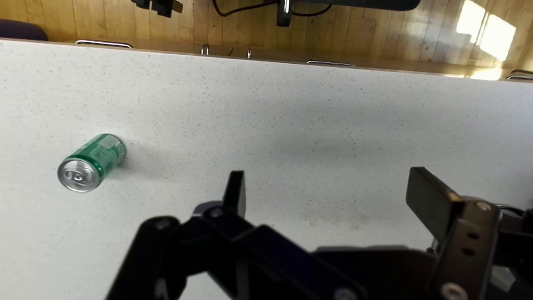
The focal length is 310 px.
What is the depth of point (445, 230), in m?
0.128
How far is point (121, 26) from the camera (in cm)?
120.5
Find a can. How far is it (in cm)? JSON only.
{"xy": [93, 160], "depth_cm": 43.9}
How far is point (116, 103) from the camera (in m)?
0.494
